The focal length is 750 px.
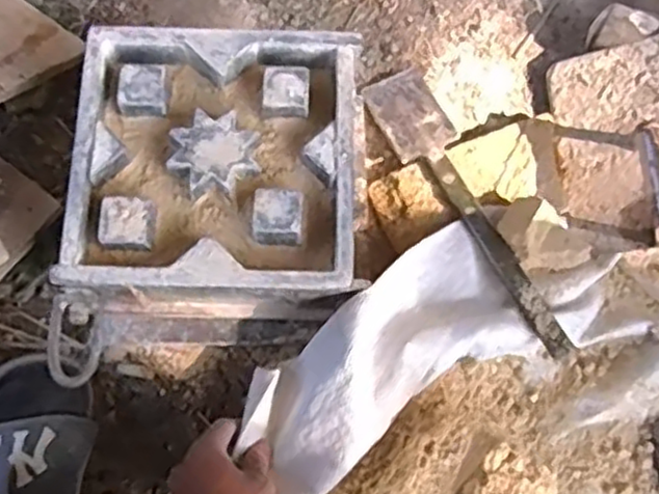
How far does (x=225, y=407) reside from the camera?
0.679m

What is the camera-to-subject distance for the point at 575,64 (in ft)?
2.511

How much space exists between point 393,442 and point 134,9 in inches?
20.61

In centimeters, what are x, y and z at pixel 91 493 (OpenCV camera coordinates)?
(-20.7, 21.5, 64.5)

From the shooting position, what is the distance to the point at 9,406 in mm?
639

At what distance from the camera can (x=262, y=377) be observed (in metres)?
0.628

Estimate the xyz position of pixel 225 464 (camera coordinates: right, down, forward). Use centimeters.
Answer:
(-7.9, 16.3, 55.9)

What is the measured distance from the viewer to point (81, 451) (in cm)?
62.7

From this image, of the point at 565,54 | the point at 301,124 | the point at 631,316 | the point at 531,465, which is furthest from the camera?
the point at 565,54

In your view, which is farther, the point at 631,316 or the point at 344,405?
the point at 631,316

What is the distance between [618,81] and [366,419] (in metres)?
0.419

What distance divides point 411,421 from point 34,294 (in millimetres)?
366

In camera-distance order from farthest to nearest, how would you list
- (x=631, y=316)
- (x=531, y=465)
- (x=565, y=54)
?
(x=565, y=54) > (x=631, y=316) > (x=531, y=465)

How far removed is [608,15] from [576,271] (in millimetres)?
262

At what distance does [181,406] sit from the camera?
0.676m

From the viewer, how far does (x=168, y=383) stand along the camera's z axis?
678 mm

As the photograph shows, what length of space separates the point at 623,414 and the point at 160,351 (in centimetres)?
42.0

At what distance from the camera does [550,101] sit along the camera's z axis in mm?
769

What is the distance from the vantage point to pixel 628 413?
0.682 metres

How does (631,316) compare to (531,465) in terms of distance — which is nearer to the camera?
(531,465)

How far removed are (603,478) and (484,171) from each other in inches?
11.64

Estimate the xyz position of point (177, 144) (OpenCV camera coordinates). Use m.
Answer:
(-0.125, -0.084, 0.607)

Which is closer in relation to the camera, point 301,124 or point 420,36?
point 301,124
